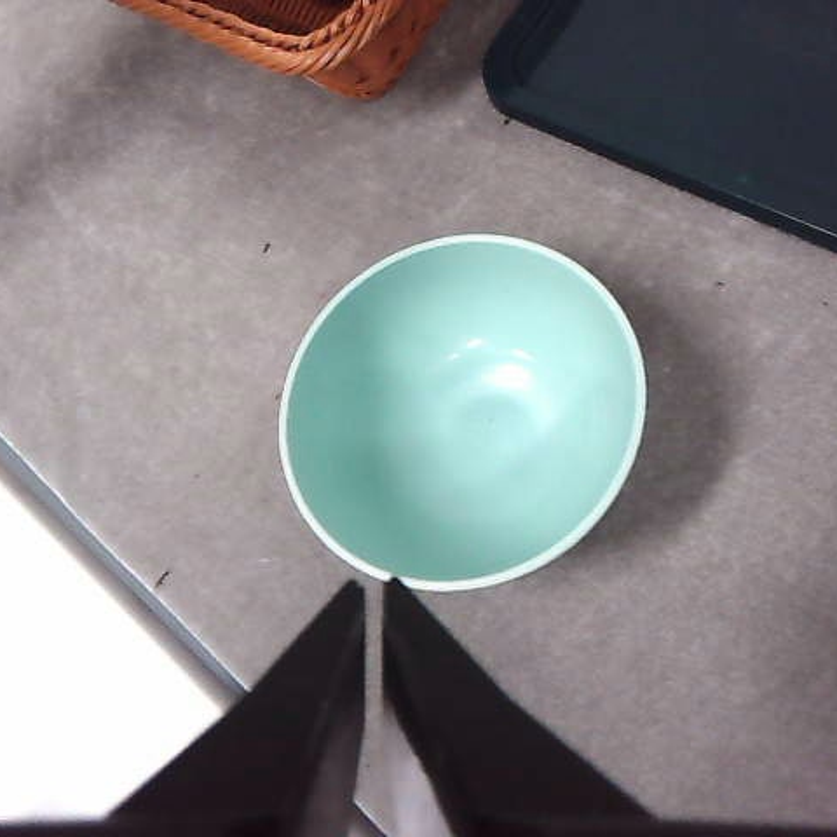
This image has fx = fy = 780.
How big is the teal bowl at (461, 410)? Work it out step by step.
True size ≈ 11.7 cm
Edges: (359, 567), (565, 258)
Apparent size = √((565 - 359)² + (567 - 258)²) = 371 px
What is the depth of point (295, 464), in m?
0.262
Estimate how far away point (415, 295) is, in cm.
28.3
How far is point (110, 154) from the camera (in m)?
0.433
